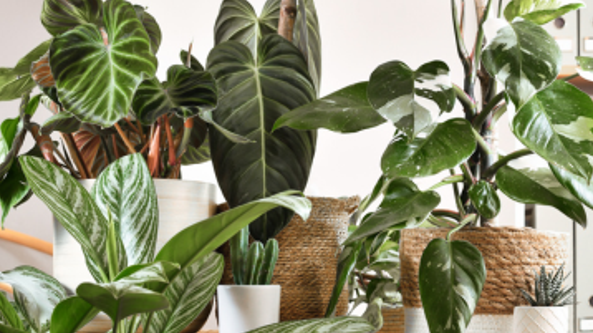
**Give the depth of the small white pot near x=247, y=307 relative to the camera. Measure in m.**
1.183 m.

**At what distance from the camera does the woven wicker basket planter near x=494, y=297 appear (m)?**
1.185 m.

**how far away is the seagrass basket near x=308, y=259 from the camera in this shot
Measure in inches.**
49.6 in.

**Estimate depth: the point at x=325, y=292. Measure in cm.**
127.0 cm.

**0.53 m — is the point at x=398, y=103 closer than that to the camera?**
No.

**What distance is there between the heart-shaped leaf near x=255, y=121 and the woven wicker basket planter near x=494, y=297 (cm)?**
36.2 cm.

